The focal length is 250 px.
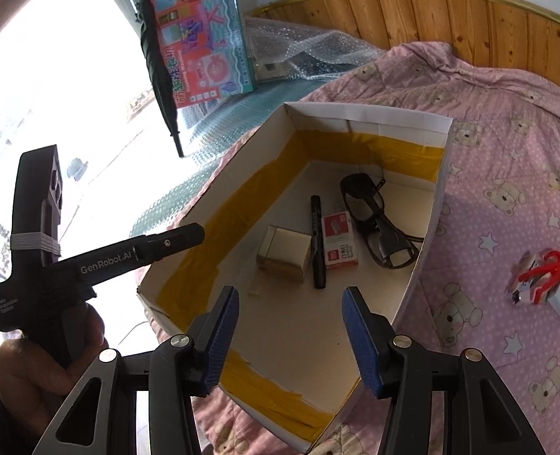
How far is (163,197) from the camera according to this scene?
0.554 m

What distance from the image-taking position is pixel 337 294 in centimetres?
27.2

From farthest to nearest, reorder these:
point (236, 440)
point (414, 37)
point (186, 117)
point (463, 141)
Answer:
1. point (186, 117)
2. point (414, 37)
3. point (463, 141)
4. point (236, 440)

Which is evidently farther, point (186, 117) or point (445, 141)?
point (186, 117)

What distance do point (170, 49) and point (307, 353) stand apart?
882 mm

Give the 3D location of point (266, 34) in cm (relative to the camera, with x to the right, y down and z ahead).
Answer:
(-4.7, -58.5, 60.4)

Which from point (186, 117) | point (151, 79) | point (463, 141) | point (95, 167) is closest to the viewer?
point (463, 141)

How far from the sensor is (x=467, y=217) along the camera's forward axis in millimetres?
251

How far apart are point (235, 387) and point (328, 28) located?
2.768 ft

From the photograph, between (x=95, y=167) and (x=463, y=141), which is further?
(x=95, y=167)

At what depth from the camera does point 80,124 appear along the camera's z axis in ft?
8.469

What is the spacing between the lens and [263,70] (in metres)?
0.692

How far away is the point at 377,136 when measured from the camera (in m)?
0.274

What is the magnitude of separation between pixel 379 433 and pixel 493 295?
18.4 cm

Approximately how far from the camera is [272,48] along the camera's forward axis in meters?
0.621

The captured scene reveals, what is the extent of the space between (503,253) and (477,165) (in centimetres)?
14.3

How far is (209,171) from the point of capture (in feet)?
1.637

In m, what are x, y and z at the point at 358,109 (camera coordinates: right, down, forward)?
(0.090, -0.135, 0.258)

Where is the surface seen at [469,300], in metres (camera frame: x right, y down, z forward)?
(0.198, 0.078, 0.203)

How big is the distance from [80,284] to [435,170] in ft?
1.138

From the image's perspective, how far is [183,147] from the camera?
2.253 ft

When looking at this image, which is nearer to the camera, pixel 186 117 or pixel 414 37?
pixel 414 37

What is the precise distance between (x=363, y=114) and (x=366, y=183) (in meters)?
0.092
